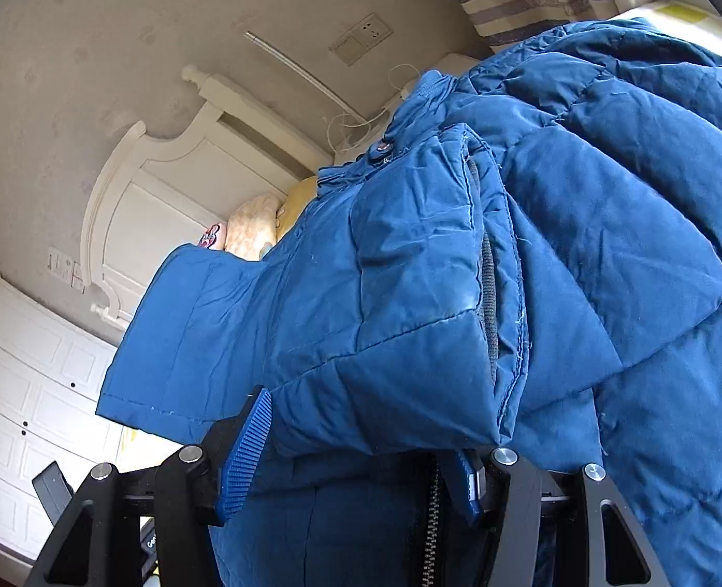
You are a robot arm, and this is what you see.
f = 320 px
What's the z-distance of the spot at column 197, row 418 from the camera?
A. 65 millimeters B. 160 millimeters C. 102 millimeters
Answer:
B.
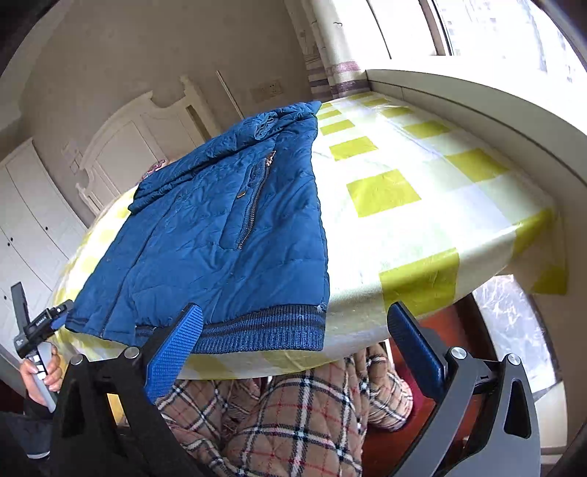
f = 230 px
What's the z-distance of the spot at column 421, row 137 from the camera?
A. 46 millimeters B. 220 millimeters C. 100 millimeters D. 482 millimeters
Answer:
B.
